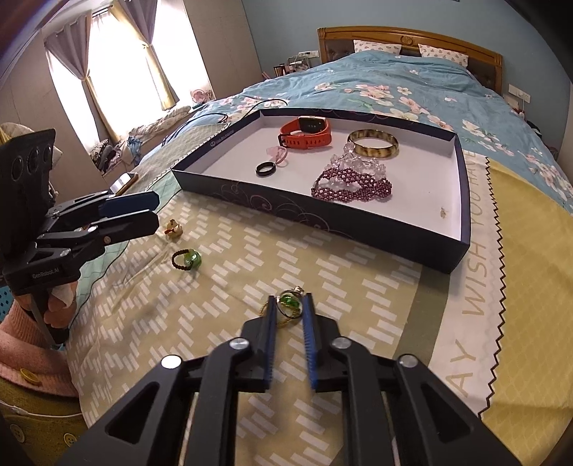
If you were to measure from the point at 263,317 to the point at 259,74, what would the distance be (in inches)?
122.44

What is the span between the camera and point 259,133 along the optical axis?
30.9cm

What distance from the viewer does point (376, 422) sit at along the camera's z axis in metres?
0.041

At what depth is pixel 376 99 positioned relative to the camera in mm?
470

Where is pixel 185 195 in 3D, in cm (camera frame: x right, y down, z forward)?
(-12.4, -6.4, 24.0)

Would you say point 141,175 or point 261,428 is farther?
point 141,175

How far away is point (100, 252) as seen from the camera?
0.108 m

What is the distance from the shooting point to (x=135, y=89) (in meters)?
1.414

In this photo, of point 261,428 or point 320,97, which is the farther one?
point 320,97

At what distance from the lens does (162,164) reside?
0.333 meters

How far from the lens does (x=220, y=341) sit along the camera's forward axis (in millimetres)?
125

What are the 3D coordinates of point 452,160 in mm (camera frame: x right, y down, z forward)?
(189, -101, 186)

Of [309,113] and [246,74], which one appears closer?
[309,113]

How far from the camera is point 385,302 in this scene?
0.395 feet

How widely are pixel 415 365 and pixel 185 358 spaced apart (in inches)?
5.15

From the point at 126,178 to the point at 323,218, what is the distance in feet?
1.313

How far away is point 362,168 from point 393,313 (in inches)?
5.58

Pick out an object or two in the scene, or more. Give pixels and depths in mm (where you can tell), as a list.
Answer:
- shallow dark box (462, 201): 130 mm
- purple bead bracelet (353, 185)
- black ring (267, 167)
- orange watch (306, 133)
- horn-coloured bangle (373, 142)
- clear bead bracelet (358, 166)
